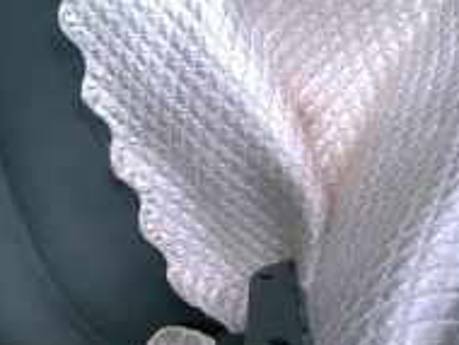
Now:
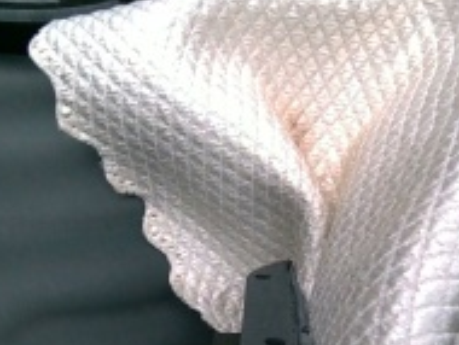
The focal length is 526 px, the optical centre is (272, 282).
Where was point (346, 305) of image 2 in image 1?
moved
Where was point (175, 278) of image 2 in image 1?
moved
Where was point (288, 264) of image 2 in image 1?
moved
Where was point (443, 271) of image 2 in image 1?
moved
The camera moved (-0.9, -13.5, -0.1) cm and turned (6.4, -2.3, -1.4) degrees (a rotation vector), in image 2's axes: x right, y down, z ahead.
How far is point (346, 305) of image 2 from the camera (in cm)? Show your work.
Match in image 1: it moved, so can't triangulate
Estimated depth ≈ 8.9 cm
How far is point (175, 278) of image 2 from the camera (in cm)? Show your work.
Match in image 1: it moved, so can't triangulate
Estimated depth ≈ 14.6 cm
